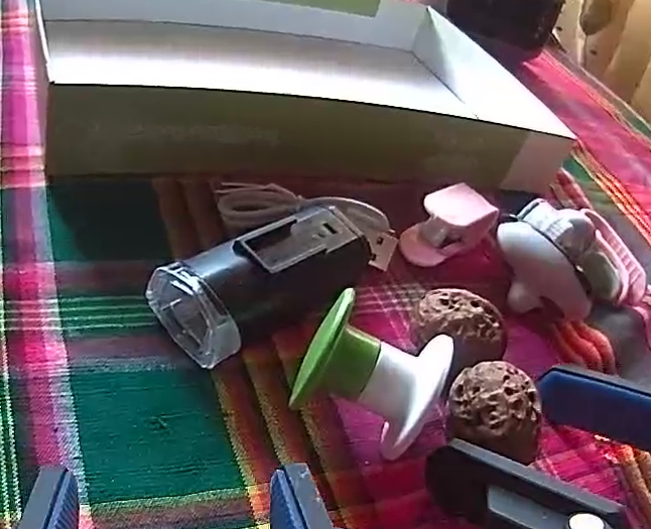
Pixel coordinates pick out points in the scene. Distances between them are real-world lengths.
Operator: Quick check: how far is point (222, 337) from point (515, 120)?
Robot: 23 cm or so.
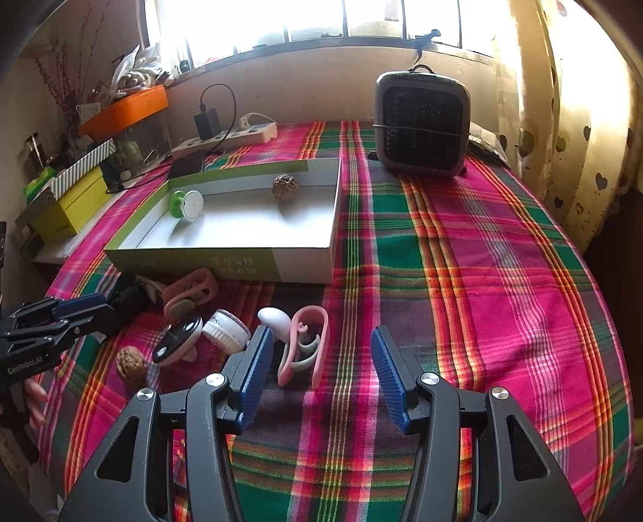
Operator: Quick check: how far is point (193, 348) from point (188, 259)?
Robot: 7 cm or so.
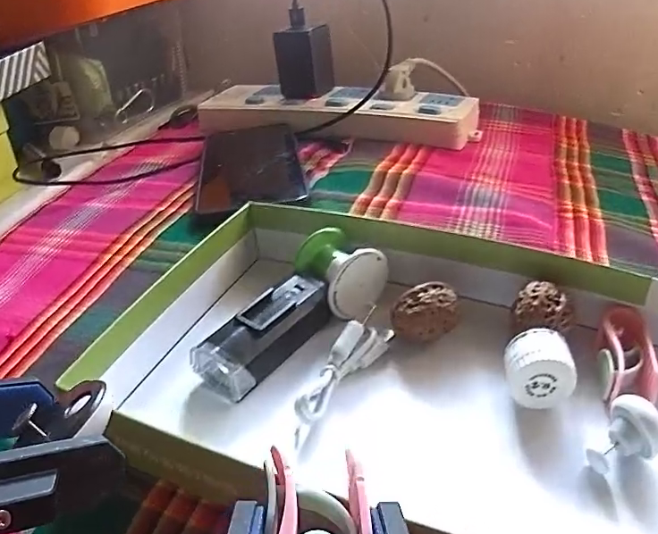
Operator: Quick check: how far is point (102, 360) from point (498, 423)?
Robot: 16 cm or so.
